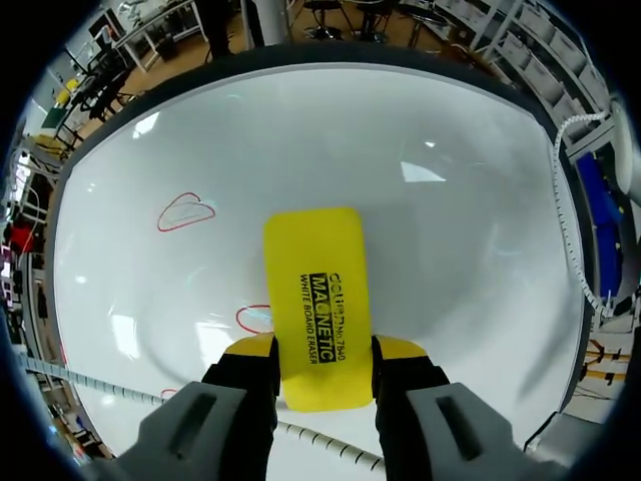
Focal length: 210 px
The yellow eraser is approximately 5 centimeters in width.
